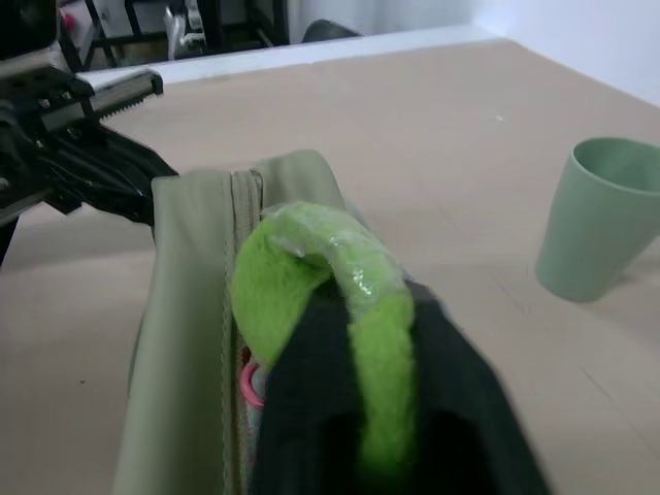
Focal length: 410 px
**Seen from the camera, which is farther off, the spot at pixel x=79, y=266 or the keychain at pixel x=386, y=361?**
The spot at pixel x=79, y=266

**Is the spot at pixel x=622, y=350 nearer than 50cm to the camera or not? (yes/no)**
Yes

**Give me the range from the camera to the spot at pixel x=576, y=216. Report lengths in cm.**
26.2cm

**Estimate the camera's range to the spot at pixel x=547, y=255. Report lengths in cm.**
29.9cm

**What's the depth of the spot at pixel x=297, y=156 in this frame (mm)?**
164mm

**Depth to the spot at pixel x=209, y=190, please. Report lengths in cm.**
14.1cm

